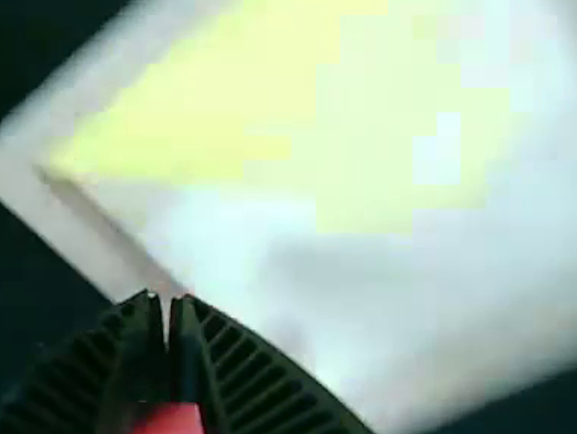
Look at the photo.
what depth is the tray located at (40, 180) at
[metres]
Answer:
0.140
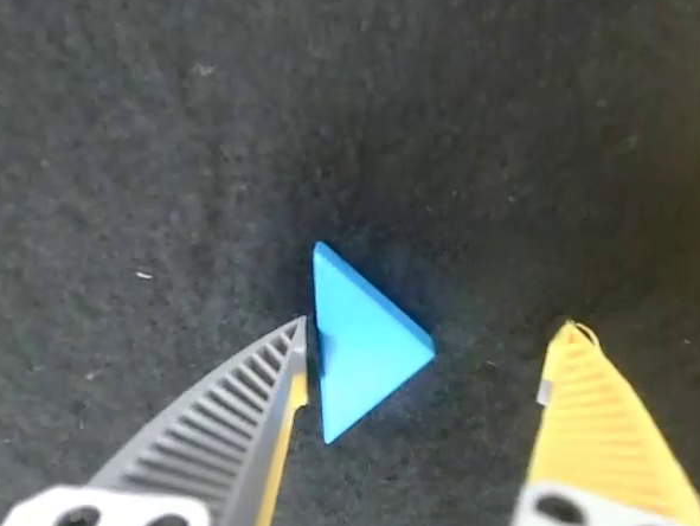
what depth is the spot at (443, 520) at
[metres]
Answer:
0.141
